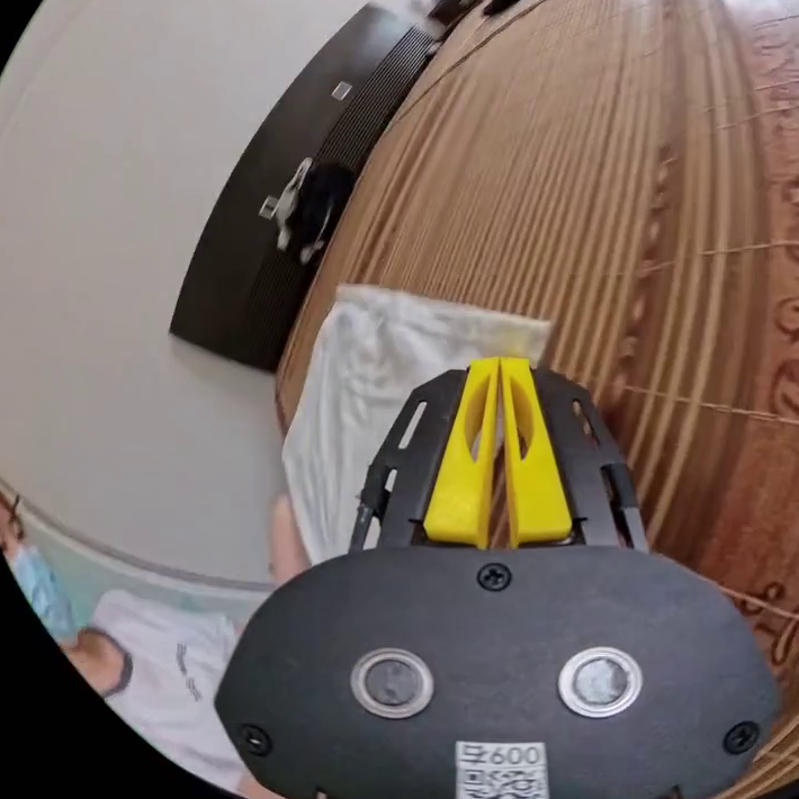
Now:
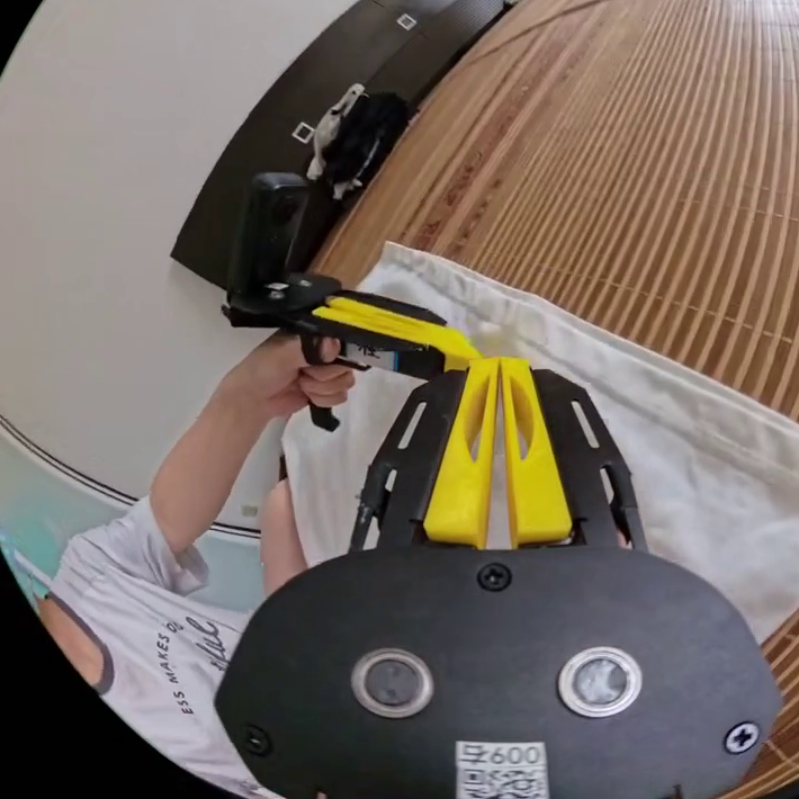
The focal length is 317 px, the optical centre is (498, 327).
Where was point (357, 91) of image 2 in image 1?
[306, 166]
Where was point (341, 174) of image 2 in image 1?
[305, 240]
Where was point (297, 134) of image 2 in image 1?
[263, 211]
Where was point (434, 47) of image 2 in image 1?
[372, 111]
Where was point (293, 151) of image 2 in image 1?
[261, 229]
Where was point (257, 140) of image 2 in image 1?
[227, 223]
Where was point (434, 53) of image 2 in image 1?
[373, 117]
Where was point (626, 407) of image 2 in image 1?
[455, 325]
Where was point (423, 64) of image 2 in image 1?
[365, 129]
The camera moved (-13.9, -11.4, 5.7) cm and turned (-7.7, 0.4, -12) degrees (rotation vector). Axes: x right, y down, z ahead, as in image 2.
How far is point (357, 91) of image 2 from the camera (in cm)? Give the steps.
In image 1: (306, 166)
Lens distortion: too large to triangulate
Depth ~ 110.4 cm
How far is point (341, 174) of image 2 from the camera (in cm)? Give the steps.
In image 1: (305, 240)
Lens distortion: too large to triangulate
Depth ~ 119.1 cm
